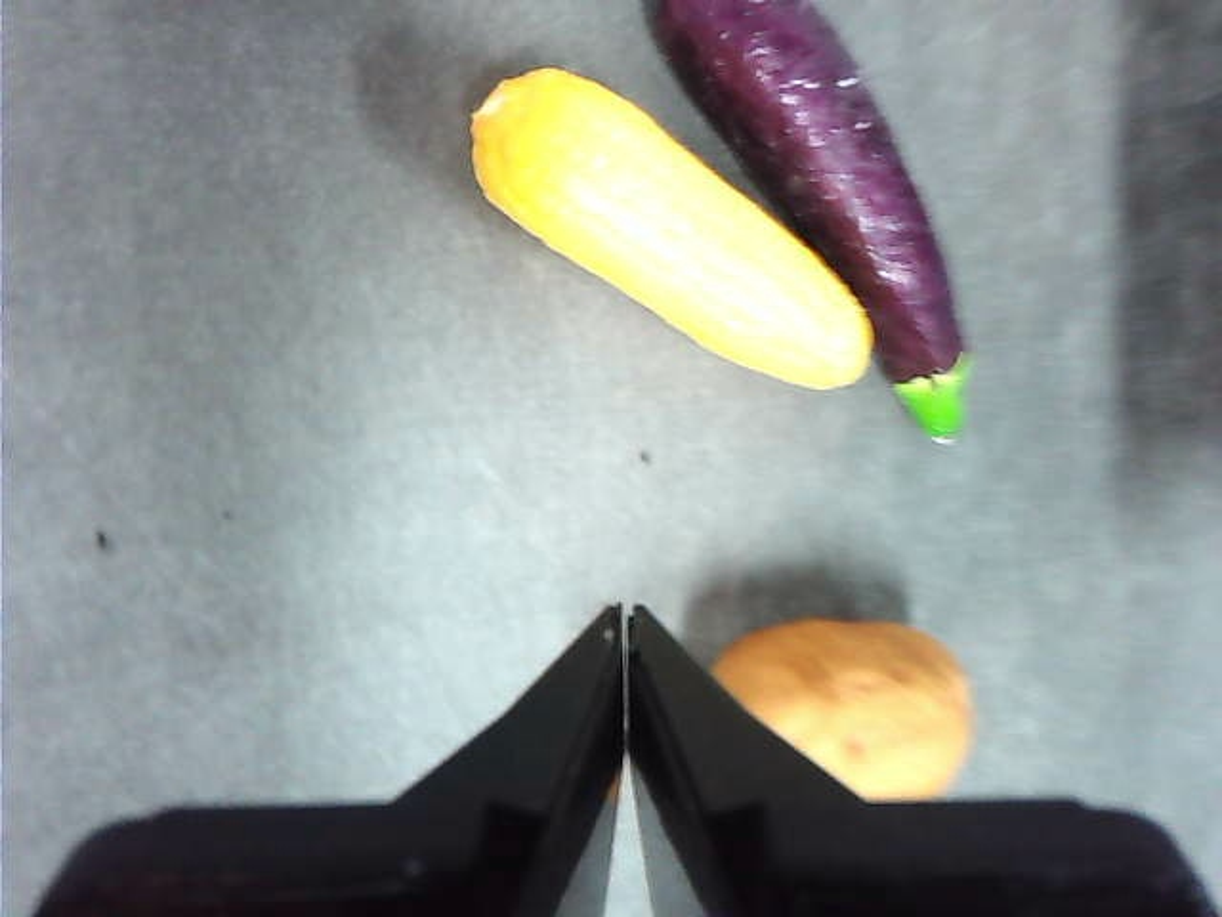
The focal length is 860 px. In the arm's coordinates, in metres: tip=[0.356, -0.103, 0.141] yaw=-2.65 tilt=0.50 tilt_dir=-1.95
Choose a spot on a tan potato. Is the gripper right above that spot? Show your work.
Tan potato: pixel (867, 696)
Going straight down, the gripper lands at: (456, 534)
Error right in the picture: about 0.110 m
Error up in the picture: about -0.047 m
Picture right, in the arm's axes = (cos(yaw), sin(yaw)) = (cos(-2.65), sin(-2.65)) = (-0.882, -0.472)
Picture up, in the arm's axes = (-sin(yaw), cos(yaw)) = (0.472, -0.882)
Move = error right * picture right + error up * picture up = 0.110 * (-0.882, -0.472) + (-0.047) * (0.472, -0.882) = (-0.119, -0.010) m
Goal = tip + move = (0.356, -0.103) + (-0.119, -0.010) = (0.237, -0.113) m
Length of the move = sqrt((-0.119)^2 + (-0.010)^2) = 0.119 m
Lined up (within 0.02 m)? 0.119 >= 0.02, so no
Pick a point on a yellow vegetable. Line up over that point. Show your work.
Yellow vegetable: pixel (579, 167)
Going straight down, the gripper lands at: (456, 534)
Error right in the picture: about 0.024 m
Error up in the picture: about 0.095 m
Picture right, in the arm's axes = (cos(yaw), sin(yaw)) = (cos(-2.65), sin(-2.65)) = (-0.882, -0.472)
Picture up, in the arm's axes = (-sin(yaw), cos(yaw)) = (0.472, -0.882)
Move = error right * picture right + error up * picture up = 0.024 * (-0.882, -0.472) + 0.095 * (0.472, -0.882) = (0.024, -0.095) m
Goal = tip + move = (0.356, -0.103) + (0.024, -0.095) = (0.380, -0.198) m
Length of the move = sqrt(0.024^2 + (-0.095)^2) = 0.098 m
Lined up before moving (within 0.02 m)? 0.098 >= 0.02, so no
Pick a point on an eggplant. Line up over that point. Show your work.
Eggplant: pixel (766, 67)
Going straight down, the gripper lands at: (456, 534)
Error right in the picture: about 0.077 m
Error up in the picture: about 0.128 m
Picture right, in the arm's axes = (cos(yaw), sin(yaw)) = (cos(-2.65), sin(-2.65)) = (-0.882, -0.472)
Picture up, in the arm's axes = (-sin(yaw), cos(yaw)) = (0.472, -0.882)
Move = error right * picture right + error up * picture up = 0.077 * (-0.882, -0.472) + 0.128 * (0.472, -0.882) = (-0.007, -0.149) m
Goal = tip + move = (0.356, -0.103) + (-0.007, -0.149) = (0.349, -0.252) m
Length of the move = sqrt((-0.007)^2 + (-0.149)^2) = 0.149 m
Lined up before moving (within 0.02 m)? 0.149 >= 0.02, so no
